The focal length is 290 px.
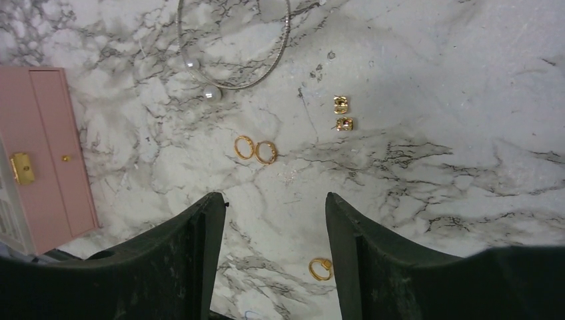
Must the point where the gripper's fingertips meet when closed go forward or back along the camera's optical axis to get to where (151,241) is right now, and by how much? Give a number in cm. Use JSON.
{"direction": "back", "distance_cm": 6.6}

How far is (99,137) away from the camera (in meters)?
0.365

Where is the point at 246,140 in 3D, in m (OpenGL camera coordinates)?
(-0.033, 0.019, -0.255)

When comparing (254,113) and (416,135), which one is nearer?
(416,135)

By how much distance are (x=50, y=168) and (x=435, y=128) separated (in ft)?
1.417

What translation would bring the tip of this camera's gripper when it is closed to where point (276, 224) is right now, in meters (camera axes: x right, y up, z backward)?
(-0.002, -0.038, -0.115)

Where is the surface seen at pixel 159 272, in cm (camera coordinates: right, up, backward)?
(-3.1, -2.8, -7.2)

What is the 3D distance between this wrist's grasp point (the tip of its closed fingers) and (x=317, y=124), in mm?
90

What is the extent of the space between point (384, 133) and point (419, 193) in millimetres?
47

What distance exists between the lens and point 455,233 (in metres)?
0.193

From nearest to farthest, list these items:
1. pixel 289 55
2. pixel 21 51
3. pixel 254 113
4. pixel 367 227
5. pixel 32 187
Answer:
pixel 367 227
pixel 289 55
pixel 254 113
pixel 32 187
pixel 21 51

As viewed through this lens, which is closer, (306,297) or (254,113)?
(254,113)

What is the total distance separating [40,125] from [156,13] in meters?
0.215

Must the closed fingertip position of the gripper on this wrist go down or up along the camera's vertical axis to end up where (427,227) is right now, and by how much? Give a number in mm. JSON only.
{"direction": "down", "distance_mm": 27}

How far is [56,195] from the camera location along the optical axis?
1.217 ft

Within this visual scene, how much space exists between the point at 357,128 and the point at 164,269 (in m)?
0.164

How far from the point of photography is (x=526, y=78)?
0.508 ft

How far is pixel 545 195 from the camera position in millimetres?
164

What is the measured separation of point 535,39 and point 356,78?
95mm

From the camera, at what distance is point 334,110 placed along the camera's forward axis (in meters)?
0.208

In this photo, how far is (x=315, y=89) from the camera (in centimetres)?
21.3

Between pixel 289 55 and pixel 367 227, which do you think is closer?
pixel 367 227

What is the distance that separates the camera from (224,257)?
31.0 centimetres

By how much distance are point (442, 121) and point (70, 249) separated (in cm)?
59.6

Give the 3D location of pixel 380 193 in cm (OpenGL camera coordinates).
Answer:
(7.0, -2.3, -21.0)

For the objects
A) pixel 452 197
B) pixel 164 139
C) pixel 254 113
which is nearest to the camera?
pixel 452 197

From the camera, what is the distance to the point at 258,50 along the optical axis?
22.7 cm
